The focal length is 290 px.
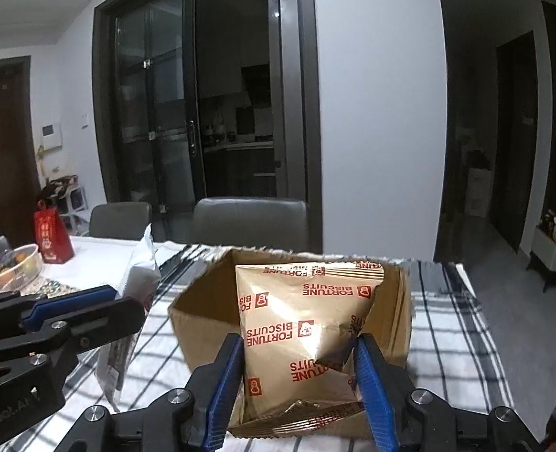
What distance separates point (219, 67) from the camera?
3.42m

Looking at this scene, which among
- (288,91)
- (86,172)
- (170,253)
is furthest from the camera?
(86,172)

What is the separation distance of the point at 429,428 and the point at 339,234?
57.60 inches

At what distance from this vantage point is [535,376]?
0.88 metres

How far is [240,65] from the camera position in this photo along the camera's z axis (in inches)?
131.49

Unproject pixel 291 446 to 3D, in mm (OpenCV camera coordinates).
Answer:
(10, 240, 257)

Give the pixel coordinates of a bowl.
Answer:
(10, 266)

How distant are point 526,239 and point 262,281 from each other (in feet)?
9.19

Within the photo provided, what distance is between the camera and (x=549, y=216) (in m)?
1.52

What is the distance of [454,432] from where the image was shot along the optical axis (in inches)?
1.97

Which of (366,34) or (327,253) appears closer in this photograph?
(366,34)

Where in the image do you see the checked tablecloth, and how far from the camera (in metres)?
[452, 342], 0.374 metres

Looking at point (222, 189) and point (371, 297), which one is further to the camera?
point (222, 189)

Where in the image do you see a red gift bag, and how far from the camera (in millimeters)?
(51, 237), 766 millimeters

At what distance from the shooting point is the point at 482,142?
272.5cm

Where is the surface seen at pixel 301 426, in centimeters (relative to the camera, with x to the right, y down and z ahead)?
(0.8, 7.7, 9.5)

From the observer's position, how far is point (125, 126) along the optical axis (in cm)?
180.3

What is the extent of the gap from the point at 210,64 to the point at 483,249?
3802 mm

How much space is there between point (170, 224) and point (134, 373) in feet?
5.57

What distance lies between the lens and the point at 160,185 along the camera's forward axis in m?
1.88
